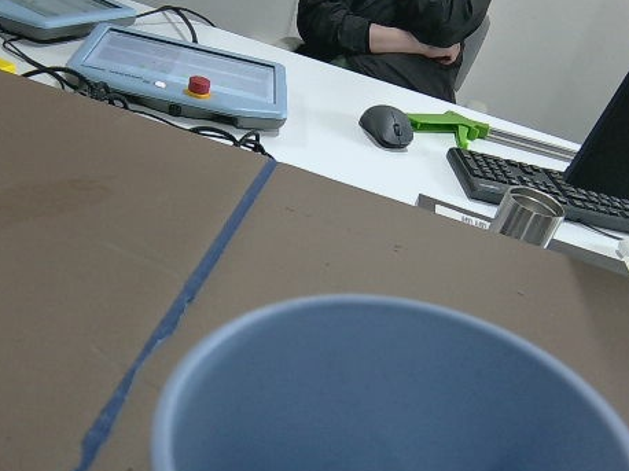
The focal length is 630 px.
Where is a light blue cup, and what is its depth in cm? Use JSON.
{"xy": [333, 426], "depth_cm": 15.5}
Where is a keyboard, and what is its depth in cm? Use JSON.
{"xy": [485, 176], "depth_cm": 89.3}
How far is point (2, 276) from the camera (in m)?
0.359
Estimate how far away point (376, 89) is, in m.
1.155
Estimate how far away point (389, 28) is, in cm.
153.6
